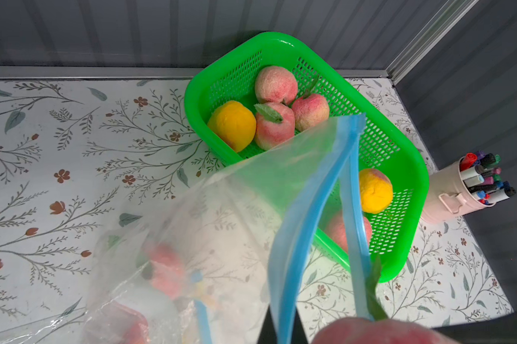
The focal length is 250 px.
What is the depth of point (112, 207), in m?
0.330
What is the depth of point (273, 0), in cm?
41.5
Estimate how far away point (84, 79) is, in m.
0.381
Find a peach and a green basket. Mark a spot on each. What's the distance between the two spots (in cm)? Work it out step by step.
Peach: at (276, 83), depth ≈ 41.9 cm
Green basket: at (223, 83), depth ≈ 37.7 cm
Offset in the image plane ≈ 7.8 cm
Depth offset = 41.9 - 37.7 = 4.2 cm
Total distance = √(offset in the image plane² + depth offset²) = √(7.8² + 4.2²) = 8.9 cm
